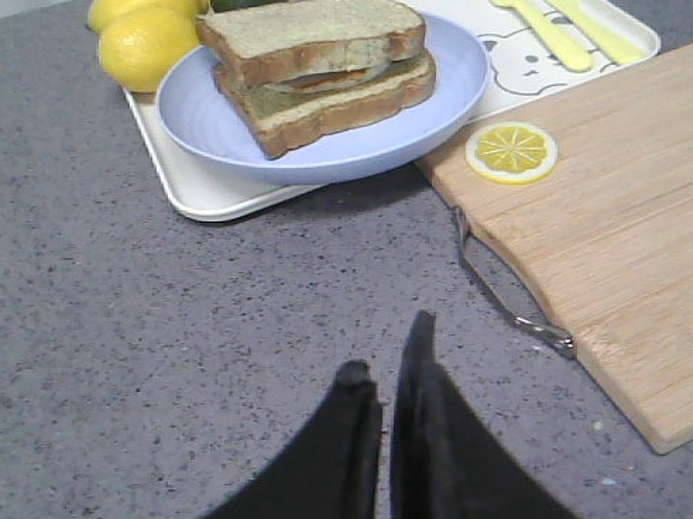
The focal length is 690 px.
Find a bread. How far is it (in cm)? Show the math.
Position in the image: (280, 41)
Edge pixels: (214, 52), (424, 20)
Apparent span = sqrt((424 - 214)**2 + (52 - 20)**2) = 212 px
Actual span ~ 13.8 cm
Distance from the camera = focal length * actual span / apparent span = 690 * 13.8 / 212 = 44.9 cm
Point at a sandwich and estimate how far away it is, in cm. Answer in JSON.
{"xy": [308, 69], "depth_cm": 42.6}
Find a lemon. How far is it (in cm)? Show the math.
Position in the image: (508, 151)
Edge pixels: (465, 152), (556, 152)
Apparent span = 556 - 465 = 91 px
Actual span ~ 5.7 cm
Distance from the camera = focal length * actual span / apparent span = 690 * 5.7 / 91 = 43.2 cm
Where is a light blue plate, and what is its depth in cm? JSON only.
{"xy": [198, 119], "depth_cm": 48.1}
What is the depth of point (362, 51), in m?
0.432
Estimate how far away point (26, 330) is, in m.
0.384
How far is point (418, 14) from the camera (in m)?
0.476
